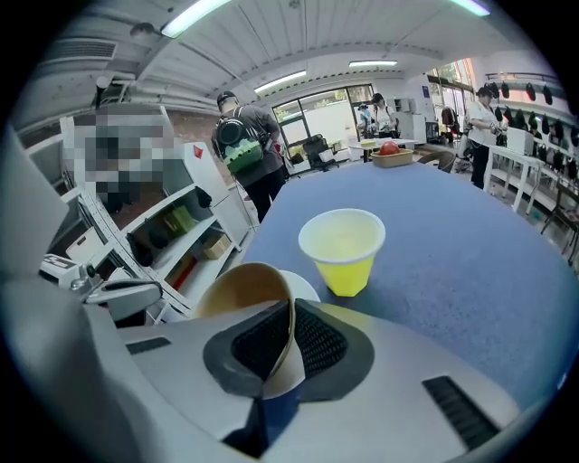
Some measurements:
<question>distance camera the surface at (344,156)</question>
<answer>3.993m</answer>
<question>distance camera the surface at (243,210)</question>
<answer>2.304m</answer>
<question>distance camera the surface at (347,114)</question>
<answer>3.549m</answer>
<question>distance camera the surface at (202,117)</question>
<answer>2.103m</answer>
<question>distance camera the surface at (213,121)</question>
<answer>2.439m</answer>
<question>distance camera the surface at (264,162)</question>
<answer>1.028m</answer>
